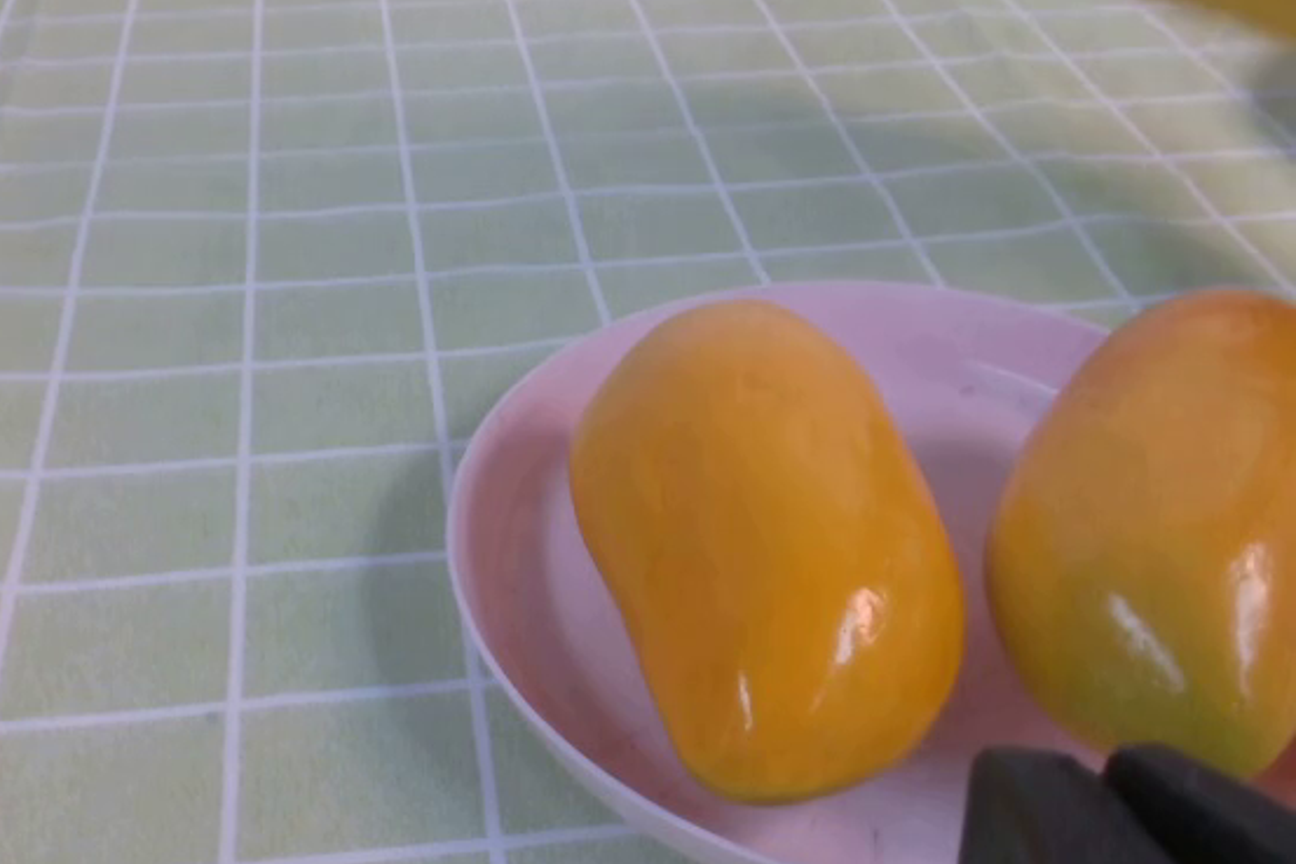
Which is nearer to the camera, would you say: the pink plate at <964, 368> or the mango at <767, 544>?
The mango is nearer the lens.
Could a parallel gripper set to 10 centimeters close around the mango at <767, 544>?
Yes
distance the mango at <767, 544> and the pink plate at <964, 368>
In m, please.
It's about 0.148 meters.
